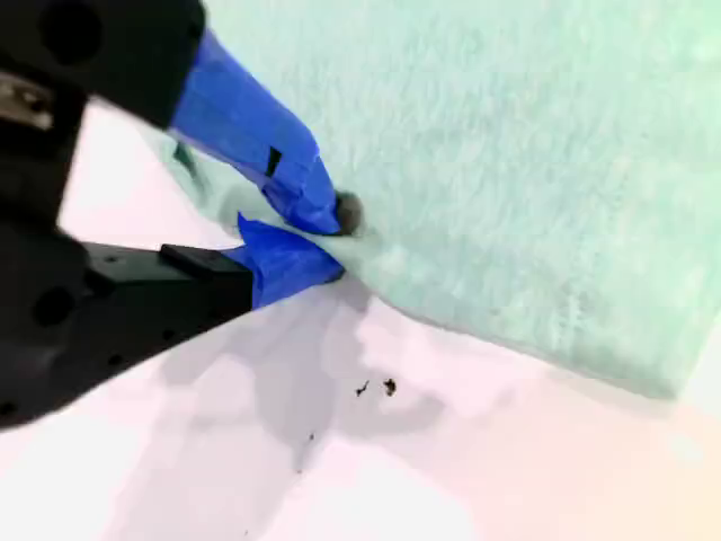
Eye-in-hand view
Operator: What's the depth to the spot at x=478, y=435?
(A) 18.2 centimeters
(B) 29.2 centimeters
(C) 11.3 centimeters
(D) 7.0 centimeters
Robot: C
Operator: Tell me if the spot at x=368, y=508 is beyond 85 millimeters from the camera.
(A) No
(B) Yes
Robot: B
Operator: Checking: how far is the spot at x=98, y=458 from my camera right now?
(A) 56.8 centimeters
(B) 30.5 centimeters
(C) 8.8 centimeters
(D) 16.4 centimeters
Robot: D
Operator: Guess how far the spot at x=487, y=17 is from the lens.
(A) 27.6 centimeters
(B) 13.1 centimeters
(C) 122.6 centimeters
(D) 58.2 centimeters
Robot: B
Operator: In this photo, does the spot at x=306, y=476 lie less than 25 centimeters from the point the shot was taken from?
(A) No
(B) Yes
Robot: B
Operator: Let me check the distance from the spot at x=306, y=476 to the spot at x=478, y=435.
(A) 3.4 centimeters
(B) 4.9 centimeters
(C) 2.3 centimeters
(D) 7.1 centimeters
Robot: B
